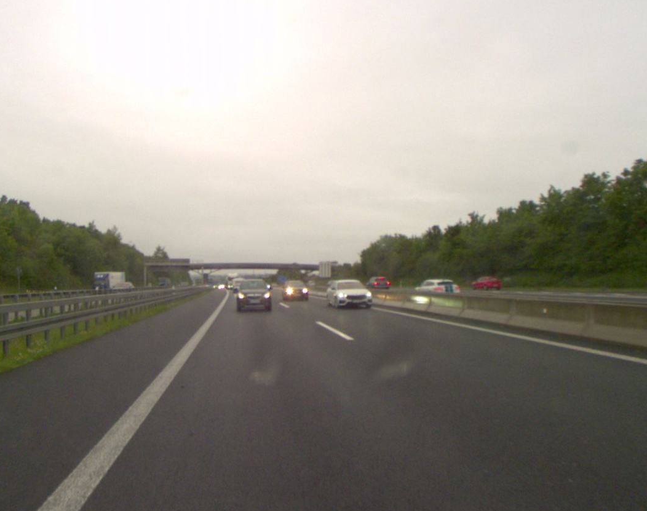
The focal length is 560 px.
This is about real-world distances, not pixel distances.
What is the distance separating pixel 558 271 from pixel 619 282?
1185 cm

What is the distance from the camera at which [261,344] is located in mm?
14142

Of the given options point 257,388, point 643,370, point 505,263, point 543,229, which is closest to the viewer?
point 257,388

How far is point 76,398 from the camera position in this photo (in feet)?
25.3

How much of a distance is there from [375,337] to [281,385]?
23.1ft

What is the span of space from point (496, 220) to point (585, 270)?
23526 millimetres

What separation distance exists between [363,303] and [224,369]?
19376 millimetres

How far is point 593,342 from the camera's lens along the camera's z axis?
42.1 feet

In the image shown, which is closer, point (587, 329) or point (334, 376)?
point (334, 376)

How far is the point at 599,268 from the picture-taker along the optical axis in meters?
59.3

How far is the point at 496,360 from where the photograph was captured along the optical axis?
11187 millimetres

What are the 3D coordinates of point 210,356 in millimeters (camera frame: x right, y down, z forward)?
(-2590, 2239, 12030)

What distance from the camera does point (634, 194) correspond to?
56965mm

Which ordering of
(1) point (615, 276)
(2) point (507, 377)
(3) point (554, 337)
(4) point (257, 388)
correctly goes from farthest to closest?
(1) point (615, 276) → (3) point (554, 337) → (2) point (507, 377) → (4) point (257, 388)

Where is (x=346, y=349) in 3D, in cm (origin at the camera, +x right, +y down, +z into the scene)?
(42, 219, 1298)

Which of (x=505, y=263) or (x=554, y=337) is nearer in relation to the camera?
(x=554, y=337)

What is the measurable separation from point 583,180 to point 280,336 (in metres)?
59.5

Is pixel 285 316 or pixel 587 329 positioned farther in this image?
pixel 285 316

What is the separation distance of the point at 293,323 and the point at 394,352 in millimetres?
8605

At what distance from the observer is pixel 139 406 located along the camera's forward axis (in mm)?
7184

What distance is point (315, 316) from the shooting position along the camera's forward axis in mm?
23914

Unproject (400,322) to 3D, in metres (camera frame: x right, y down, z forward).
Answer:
(2.49, 2.38, 19.94)

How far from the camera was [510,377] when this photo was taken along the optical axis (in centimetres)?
919
